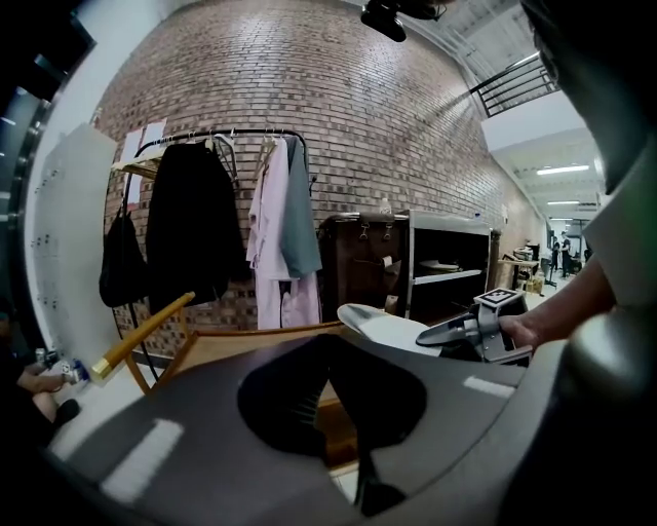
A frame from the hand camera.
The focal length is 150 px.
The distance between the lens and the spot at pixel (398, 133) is 105 cm.
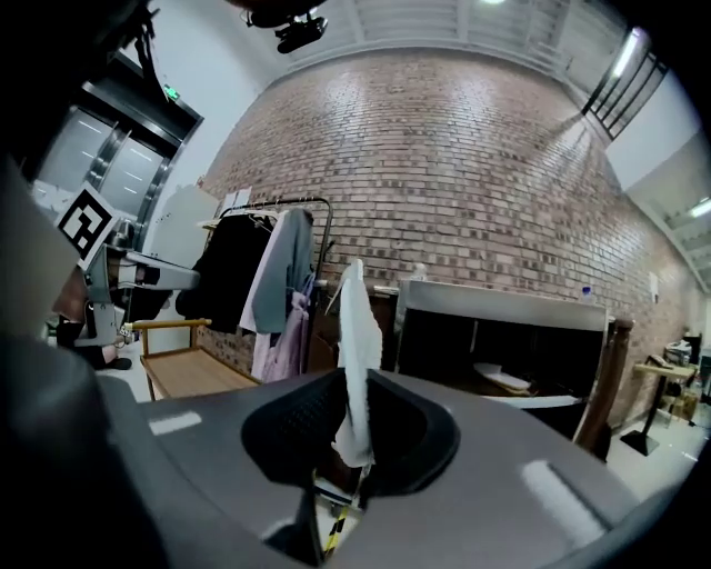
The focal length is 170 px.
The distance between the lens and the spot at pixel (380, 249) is 96 cm.
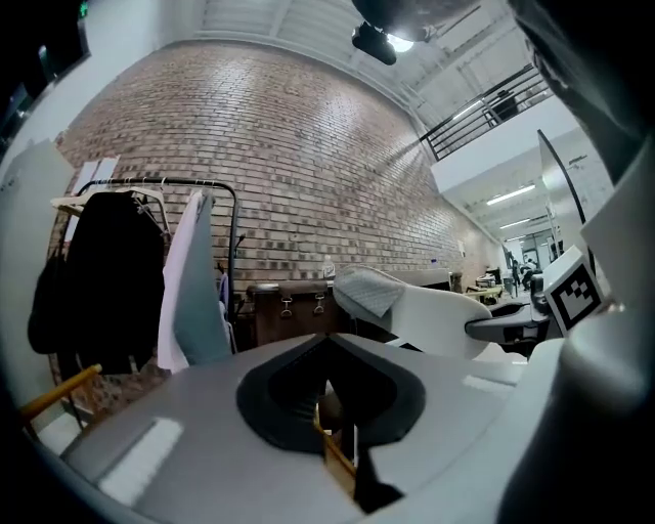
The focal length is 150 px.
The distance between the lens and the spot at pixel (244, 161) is 88 cm.
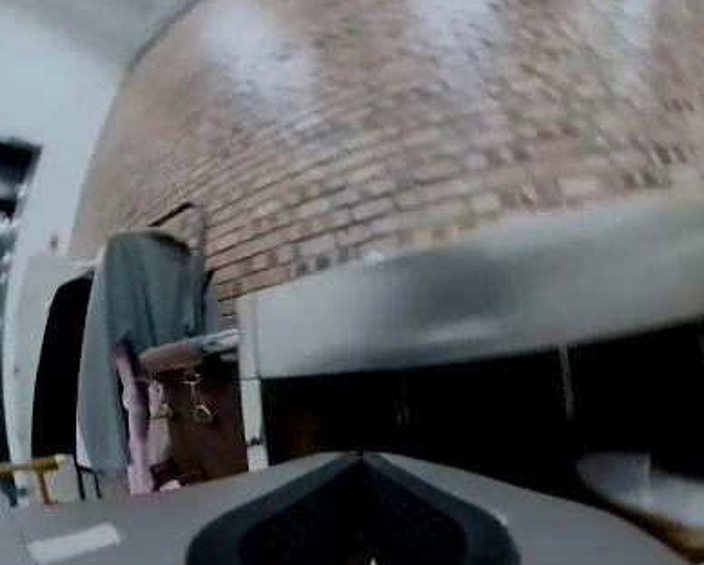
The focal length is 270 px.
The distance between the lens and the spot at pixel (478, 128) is 69 cm.
